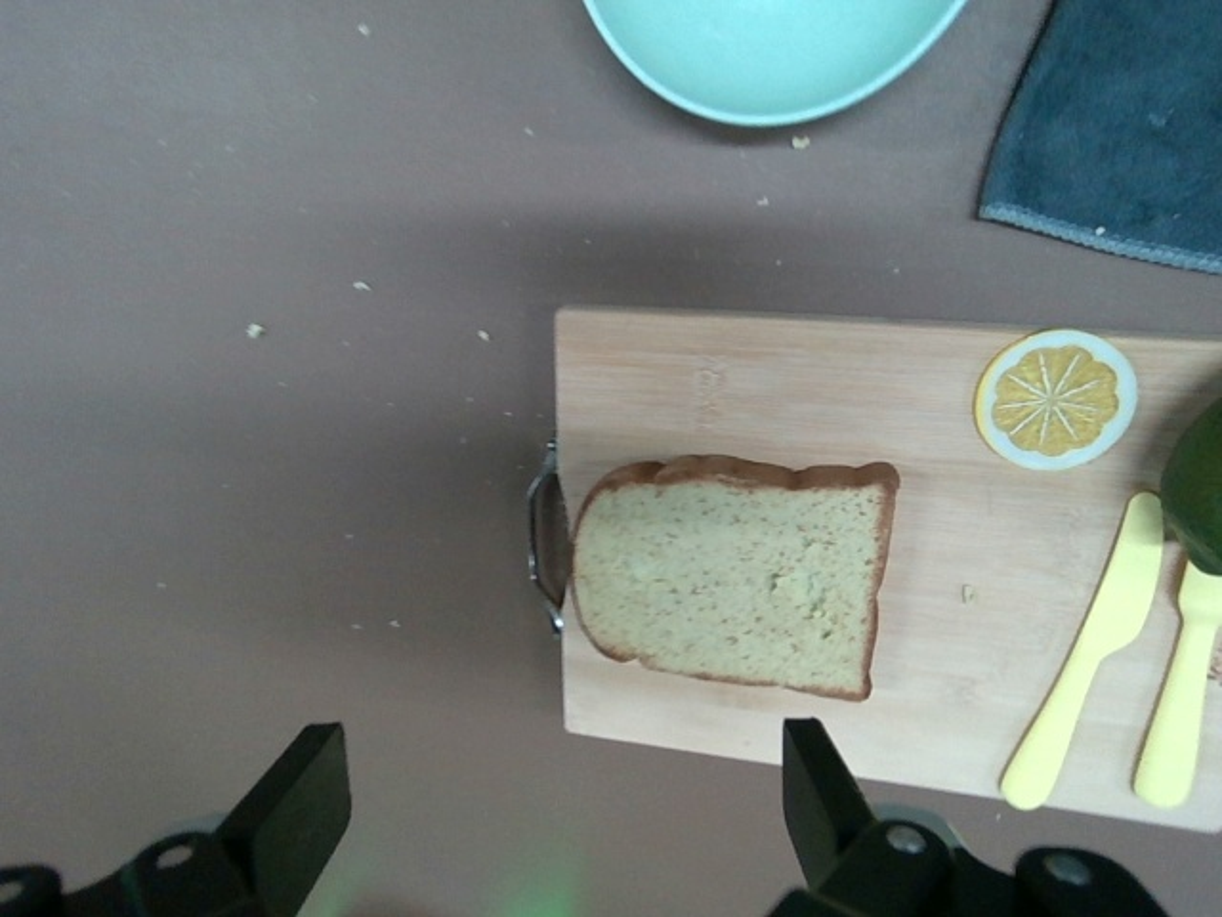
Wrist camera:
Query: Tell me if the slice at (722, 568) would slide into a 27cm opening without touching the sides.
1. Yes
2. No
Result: 1. Yes
